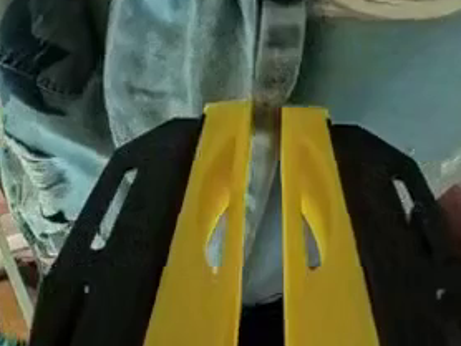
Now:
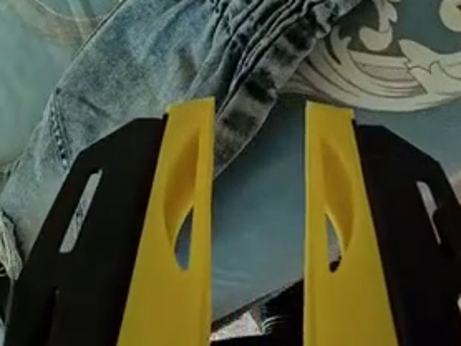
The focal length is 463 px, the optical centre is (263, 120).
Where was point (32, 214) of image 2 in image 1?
hidden
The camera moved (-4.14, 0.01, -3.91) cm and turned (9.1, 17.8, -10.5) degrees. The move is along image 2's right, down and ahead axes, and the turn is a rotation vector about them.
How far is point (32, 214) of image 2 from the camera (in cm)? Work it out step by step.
Match in image 1: hidden, so can't triangulate
Depth ≈ 33.0 cm
